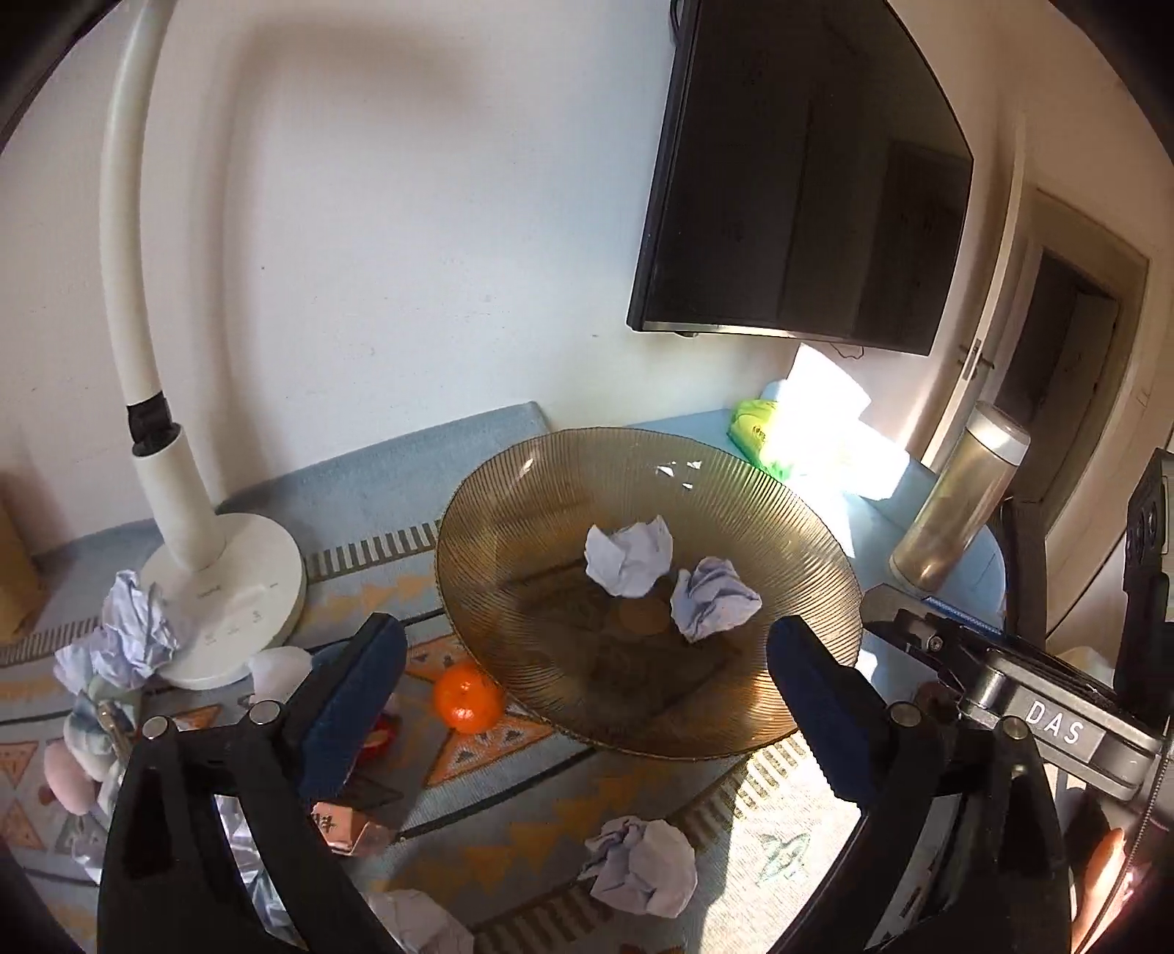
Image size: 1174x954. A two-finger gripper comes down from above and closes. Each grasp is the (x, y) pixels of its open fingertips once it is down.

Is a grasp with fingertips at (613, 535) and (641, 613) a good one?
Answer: Yes

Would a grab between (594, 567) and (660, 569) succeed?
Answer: No

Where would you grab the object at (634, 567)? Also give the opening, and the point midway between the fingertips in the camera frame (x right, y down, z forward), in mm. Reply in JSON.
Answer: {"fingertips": [[571, 579], [679, 553]], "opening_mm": 90, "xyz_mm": [33, 53, 314]}

